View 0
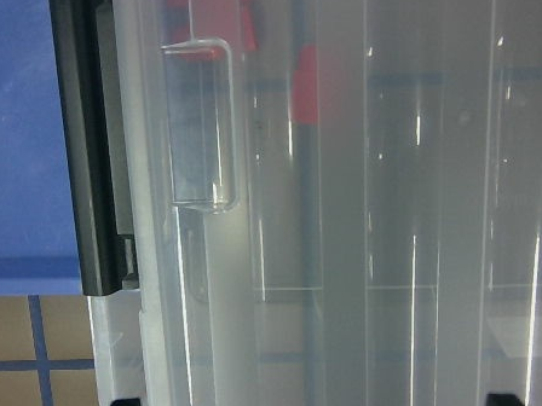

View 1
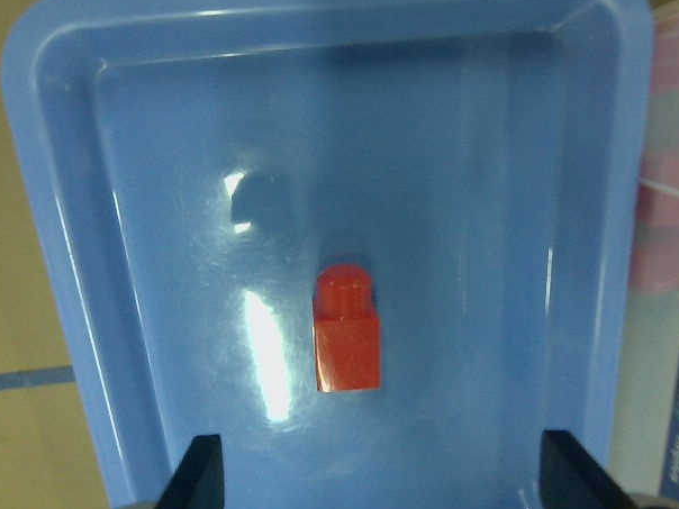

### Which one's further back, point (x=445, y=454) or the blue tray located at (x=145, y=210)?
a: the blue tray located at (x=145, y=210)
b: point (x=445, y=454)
b

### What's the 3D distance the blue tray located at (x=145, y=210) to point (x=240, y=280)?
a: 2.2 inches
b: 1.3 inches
a

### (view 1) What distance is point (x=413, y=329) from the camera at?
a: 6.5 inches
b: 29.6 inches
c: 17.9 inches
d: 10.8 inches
d

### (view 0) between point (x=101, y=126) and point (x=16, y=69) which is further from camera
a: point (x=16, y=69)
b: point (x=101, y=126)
a

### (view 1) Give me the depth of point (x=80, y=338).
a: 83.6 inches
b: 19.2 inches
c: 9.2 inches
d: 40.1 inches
c

